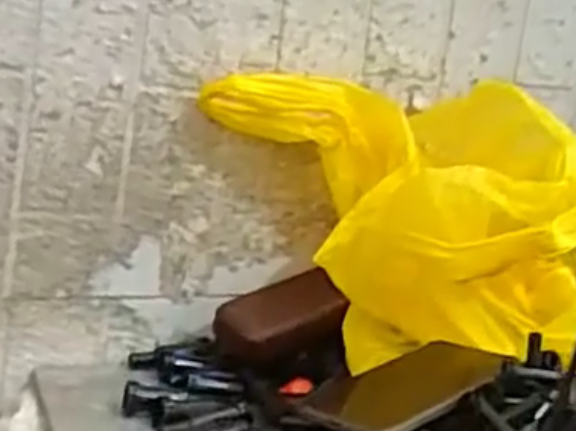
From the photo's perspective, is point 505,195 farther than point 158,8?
No

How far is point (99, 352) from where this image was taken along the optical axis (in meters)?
0.77

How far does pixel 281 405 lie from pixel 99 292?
0.18m

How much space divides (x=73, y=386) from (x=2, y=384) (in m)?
0.06

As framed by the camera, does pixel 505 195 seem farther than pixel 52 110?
No

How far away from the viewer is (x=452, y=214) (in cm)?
57.2

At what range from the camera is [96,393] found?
721 mm

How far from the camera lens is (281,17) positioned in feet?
2.48

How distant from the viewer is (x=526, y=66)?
83.2cm

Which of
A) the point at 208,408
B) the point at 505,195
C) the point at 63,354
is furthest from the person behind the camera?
the point at 63,354

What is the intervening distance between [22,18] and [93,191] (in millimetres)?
141

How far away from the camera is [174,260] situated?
0.78 meters

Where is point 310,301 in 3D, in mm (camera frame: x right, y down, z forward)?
(18, 69, 752)

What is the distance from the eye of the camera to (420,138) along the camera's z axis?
78.4 centimetres

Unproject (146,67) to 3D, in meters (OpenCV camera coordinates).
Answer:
(-0.110, -0.116, 0.726)

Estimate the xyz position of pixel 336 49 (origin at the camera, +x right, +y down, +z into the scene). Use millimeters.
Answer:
(41, -140, 782)

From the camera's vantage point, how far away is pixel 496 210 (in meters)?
0.57

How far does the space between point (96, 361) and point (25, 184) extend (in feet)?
0.53

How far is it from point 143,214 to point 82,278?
0.231ft

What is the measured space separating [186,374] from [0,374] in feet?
0.48

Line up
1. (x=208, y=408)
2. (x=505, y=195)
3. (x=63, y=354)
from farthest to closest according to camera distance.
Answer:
(x=63, y=354) > (x=208, y=408) > (x=505, y=195)

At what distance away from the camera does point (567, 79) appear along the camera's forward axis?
85.3 centimetres

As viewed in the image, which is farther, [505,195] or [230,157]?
[230,157]
